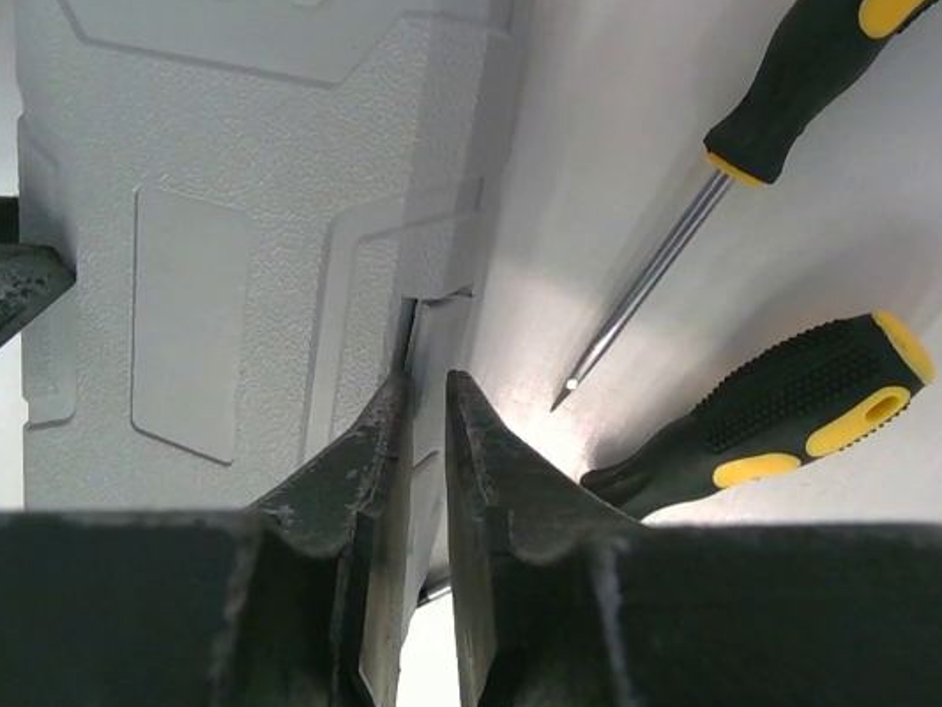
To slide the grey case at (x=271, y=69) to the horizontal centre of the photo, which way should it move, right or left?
Right
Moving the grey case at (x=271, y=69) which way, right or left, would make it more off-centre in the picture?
Left
